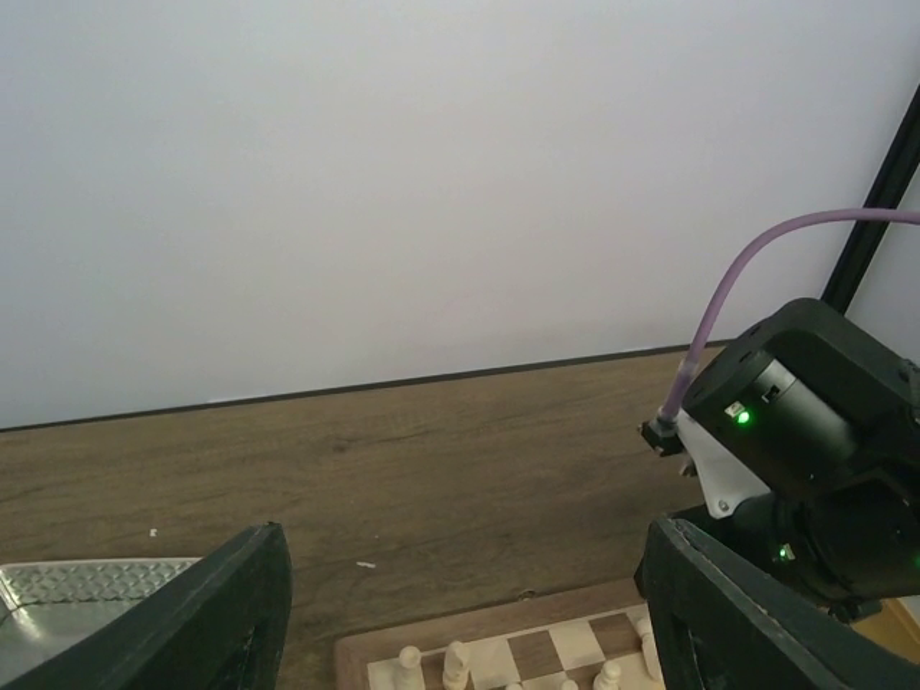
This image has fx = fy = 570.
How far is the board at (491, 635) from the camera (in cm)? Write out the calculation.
Actual span ~ 19.9 cm
Endpoints: (352, 635), (637, 635)
Apparent span = 637 - 352 = 285 px
Depth = focal length * actual span / apparent span = 570 * 19.9 / 285 = 39.8 cm
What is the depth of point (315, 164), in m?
0.543
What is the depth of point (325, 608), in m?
0.423
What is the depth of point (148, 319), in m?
0.574
